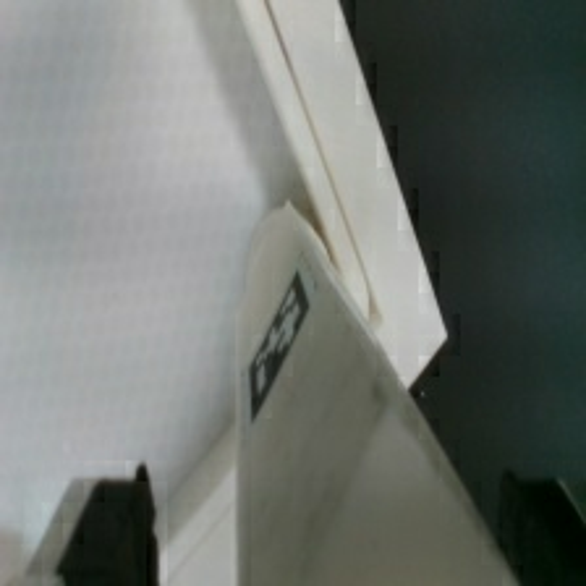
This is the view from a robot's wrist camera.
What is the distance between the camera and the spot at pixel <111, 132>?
16.3cm

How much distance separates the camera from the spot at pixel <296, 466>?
6.8cm

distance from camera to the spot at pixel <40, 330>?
16.8cm

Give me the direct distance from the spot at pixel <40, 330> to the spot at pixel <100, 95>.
5.9cm

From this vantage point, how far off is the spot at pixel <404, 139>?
18.3cm

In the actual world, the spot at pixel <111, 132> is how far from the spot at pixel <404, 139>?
12.2cm

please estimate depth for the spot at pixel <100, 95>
16.1cm

